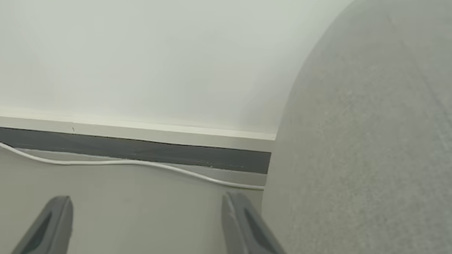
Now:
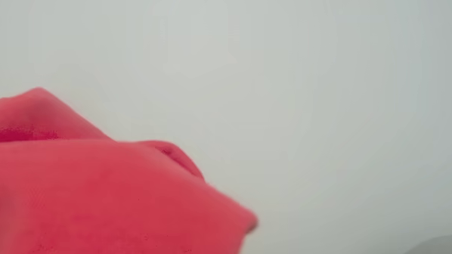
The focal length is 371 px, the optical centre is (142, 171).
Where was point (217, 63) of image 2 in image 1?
out of view
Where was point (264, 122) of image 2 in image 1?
out of view
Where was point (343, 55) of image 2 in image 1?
out of view
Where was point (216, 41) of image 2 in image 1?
out of view
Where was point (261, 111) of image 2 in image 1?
out of view
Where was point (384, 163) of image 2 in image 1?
out of view
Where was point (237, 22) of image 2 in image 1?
out of view
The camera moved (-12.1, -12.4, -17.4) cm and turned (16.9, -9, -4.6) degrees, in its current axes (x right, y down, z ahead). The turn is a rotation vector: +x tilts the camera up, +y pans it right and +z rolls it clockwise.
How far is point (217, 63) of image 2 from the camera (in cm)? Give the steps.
Same point in image 1: out of view, so can't triangulate
Depth ~ 56.7 cm
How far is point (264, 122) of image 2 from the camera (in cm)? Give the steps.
Same point in image 1: out of view, so can't triangulate
Depth ~ 58.1 cm
